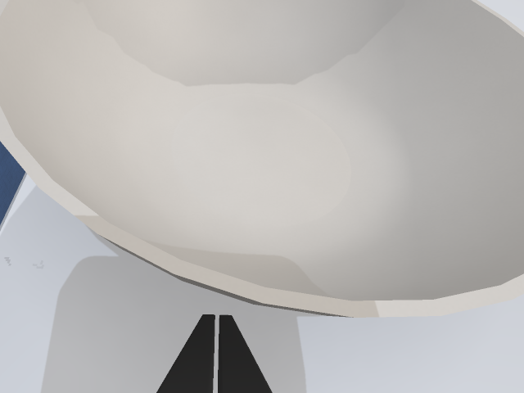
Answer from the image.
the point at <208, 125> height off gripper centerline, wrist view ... 6cm up
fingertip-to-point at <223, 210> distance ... 5cm
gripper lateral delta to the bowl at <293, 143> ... 3cm to the right
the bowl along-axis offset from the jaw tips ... 7cm
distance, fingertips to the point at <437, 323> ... 8cm
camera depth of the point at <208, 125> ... 17cm
